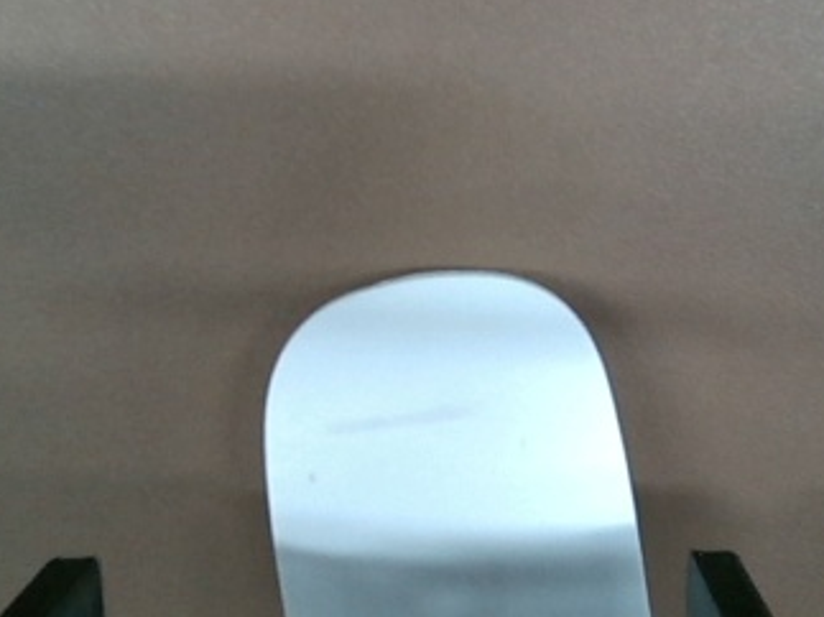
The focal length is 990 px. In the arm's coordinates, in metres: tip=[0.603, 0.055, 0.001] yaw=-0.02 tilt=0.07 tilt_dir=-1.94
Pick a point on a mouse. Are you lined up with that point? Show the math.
Mouse: pixel (468, 574)
Going straight down, the gripper lands at: (400, 573)
Error right in the image ≈ 0.011 m
Error up in the image ≈ -0.001 m
Image right, in the arm's axes = (cos(yaw), sin(yaw)) = (cos(-0.02), sin(-0.02)) = (1.000, -0.020)
Image up, in the arm's axes = (-sin(yaw), cos(yaw)) = (0.020, 1.000)
Move = error right × image right + error up × image up = 0.011 × (1.000, -0.020) + (-0.001) × (0.020, 1.000) = (0.011, -0.001) m
New position = tip + move = (0.603, 0.055) + (0.011, -0.001) = (0.614, 0.054) m
Distance to move = √(0.011² + (-0.001)²) = 0.011 m
Lined up (within 0.02 m)? 0.011 < 0.02, so yes
